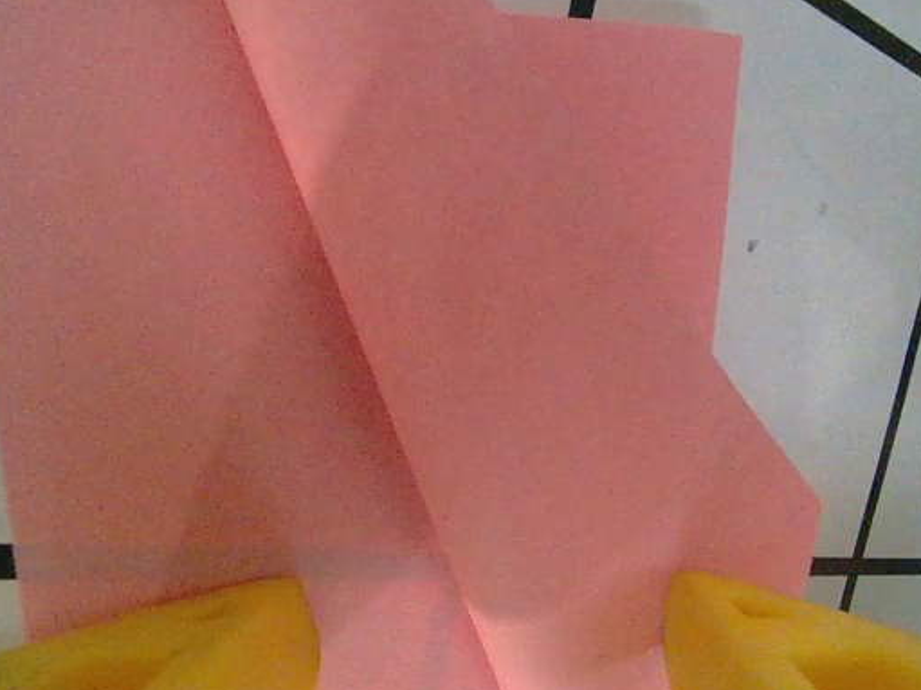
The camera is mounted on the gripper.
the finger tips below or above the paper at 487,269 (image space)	below
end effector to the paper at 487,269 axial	0.014 m
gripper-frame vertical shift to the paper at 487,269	up by 0.042 m
